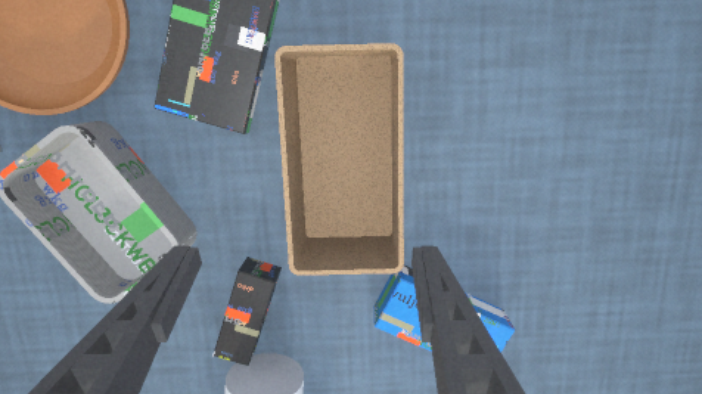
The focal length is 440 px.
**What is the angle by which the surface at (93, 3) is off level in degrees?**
0°

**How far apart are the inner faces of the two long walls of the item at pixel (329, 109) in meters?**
0.054 m

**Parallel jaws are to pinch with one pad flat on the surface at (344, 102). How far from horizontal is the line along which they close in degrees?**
90°

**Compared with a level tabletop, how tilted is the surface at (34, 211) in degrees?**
89°

